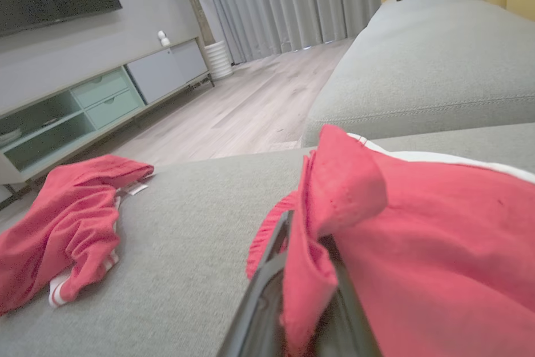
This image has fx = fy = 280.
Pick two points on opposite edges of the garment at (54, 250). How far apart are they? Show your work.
Real size ~ 23.8 cm
Edges: (0, 316), (130, 160)
Apparent size = sqrt((130 - 0)**2 + (316 - 160)**2) = 203 px
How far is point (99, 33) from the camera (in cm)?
217.9
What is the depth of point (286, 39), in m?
3.522
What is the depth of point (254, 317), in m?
0.063
